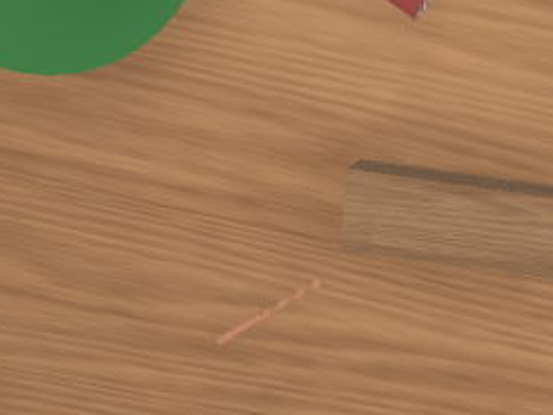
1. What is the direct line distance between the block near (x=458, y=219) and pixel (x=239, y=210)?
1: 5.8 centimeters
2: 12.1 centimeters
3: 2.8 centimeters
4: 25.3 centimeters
2
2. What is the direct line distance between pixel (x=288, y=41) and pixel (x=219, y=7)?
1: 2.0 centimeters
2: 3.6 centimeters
2
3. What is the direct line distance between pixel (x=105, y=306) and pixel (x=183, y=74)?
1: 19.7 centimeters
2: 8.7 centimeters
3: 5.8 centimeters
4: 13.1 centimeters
4
